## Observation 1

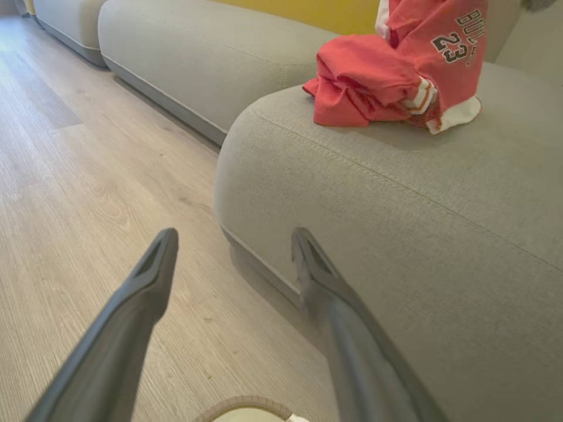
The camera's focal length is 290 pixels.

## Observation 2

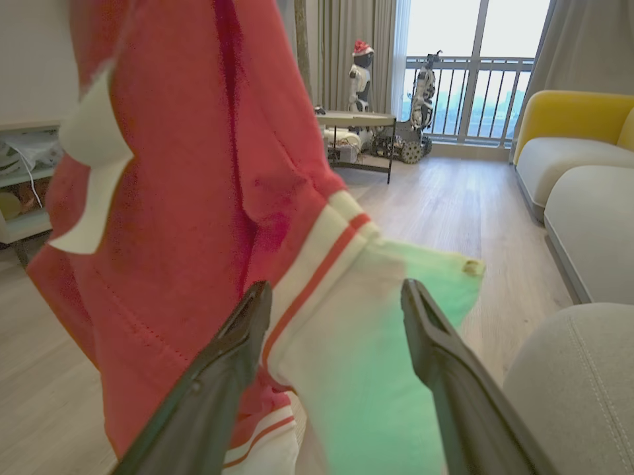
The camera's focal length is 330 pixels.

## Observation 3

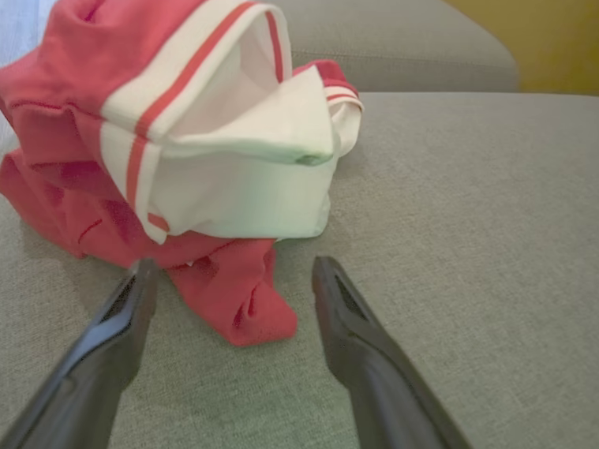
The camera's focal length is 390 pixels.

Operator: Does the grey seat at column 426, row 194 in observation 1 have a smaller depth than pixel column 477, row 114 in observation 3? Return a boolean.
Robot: true
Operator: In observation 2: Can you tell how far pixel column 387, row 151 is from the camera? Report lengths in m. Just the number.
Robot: 3.369
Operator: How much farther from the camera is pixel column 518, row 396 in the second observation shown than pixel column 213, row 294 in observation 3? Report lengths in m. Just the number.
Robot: 0.273
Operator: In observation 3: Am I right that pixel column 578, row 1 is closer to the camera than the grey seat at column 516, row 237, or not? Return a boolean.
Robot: false
